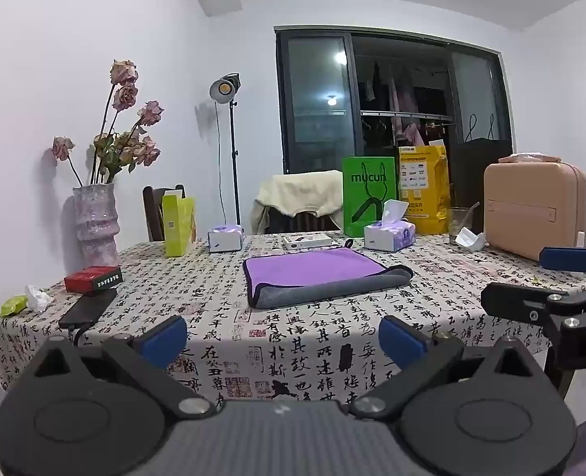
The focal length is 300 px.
The black phone located at (88, 308) is at a depth of 17.0 in.
The beige hard case located at (535, 209) and the point at (444, 121) differ in depth, and the closer of them is the beige hard case located at (535, 209).
Measured from the camera, the small white flat box located at (307, 240) is 35.2 in away.
The red box located at (92, 279) sits 20.8 in from the camera.
The calligraphy-print tablecloth located at (326, 346) has a depth from the camera of 14.6 in.
The depth of the point at (78, 230) is 26.3 in.
From the lens, the point at (336, 21) is about 85.0 in away.
